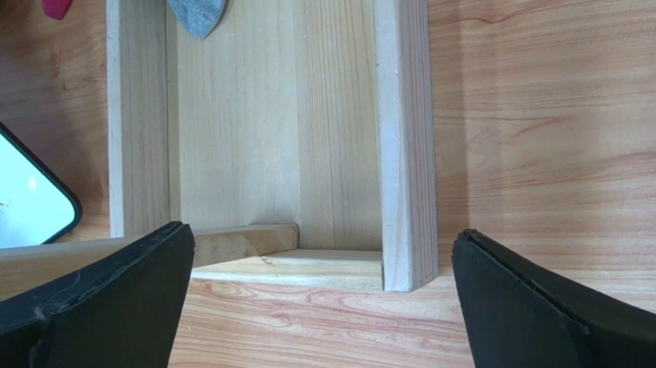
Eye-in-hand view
point (456, 200) depth:
293 millimeters
camera-to-point (369, 79) distance:
315 millimeters
camera-to-point (273, 351) distance:
356 millimeters
depth of point (470, 221):
289 millimeters
point (433, 299) depth (from camera):
300 millimeters
point (517, 137) z-depth:
277 millimeters
point (393, 74) depth from viewpoint:
256 millimeters
estimated 3D distance, point (393, 74) to point (517, 137):
83 millimeters
